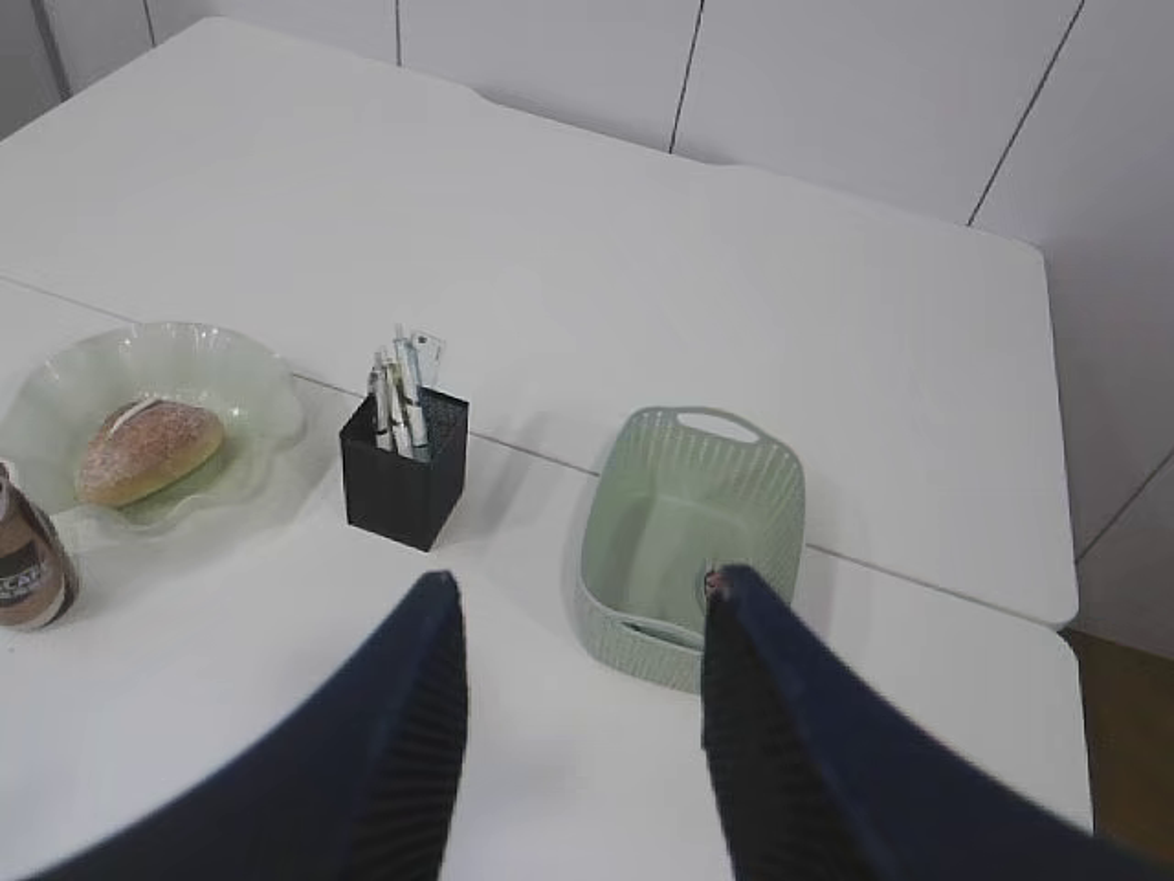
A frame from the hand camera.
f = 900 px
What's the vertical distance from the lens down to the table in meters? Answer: approximately 0.606 m
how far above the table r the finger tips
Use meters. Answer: approximately 0.502 m
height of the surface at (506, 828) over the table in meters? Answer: approximately 0.000 m
